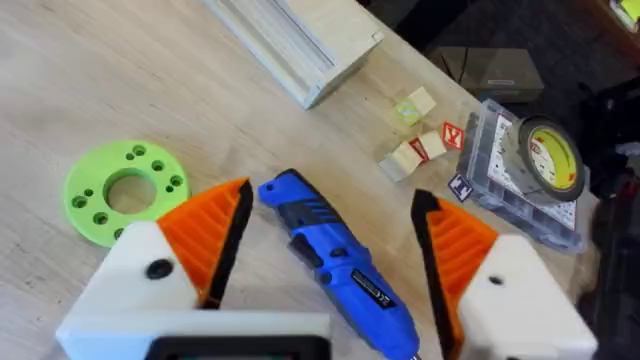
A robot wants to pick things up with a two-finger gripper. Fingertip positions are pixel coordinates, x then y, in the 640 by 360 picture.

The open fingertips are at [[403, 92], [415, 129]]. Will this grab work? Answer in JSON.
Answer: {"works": true}

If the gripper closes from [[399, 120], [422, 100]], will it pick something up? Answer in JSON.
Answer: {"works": true}

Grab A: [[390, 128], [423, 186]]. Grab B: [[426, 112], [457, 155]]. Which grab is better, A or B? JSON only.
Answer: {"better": "A", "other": "off_balance"}

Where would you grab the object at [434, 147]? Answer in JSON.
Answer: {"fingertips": [[409, 133], [429, 171]]}

